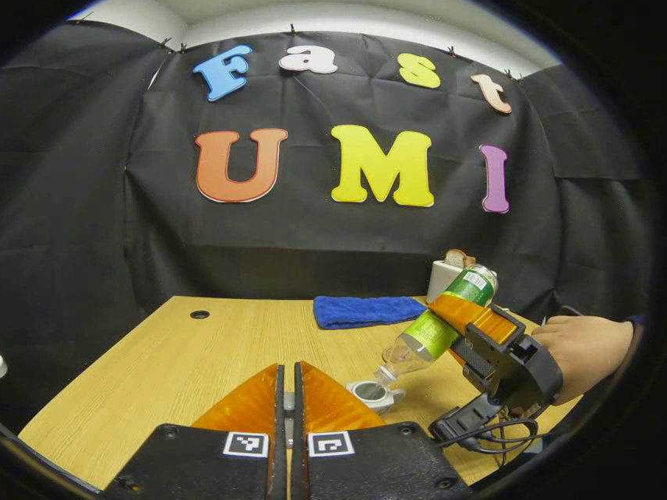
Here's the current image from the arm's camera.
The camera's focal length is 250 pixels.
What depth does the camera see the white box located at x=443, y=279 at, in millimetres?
Around 675mm.

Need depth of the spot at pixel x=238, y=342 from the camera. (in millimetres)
Around 451mm.

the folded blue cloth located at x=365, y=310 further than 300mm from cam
yes

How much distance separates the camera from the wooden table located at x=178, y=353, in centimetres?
About 36.2cm.

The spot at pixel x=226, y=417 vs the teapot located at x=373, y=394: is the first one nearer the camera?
yes

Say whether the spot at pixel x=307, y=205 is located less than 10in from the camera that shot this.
no

